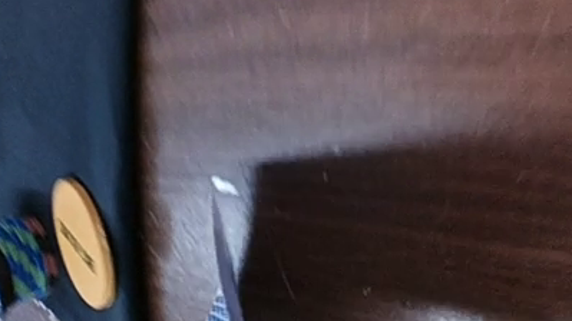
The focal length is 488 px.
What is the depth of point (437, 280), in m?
0.11
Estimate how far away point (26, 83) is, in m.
0.18
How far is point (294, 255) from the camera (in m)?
0.13
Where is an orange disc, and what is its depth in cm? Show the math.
Pixel: (83, 243)
Edges: (65, 177), (101, 310)
Size in the image = sqrt((101 - 65)^2 + (310 - 177)^2) = 138 px
Actual size: about 5.0 cm
Depth = focal length * actual size / size in the image = 488 * 5.0 / 138 = 17.7 cm
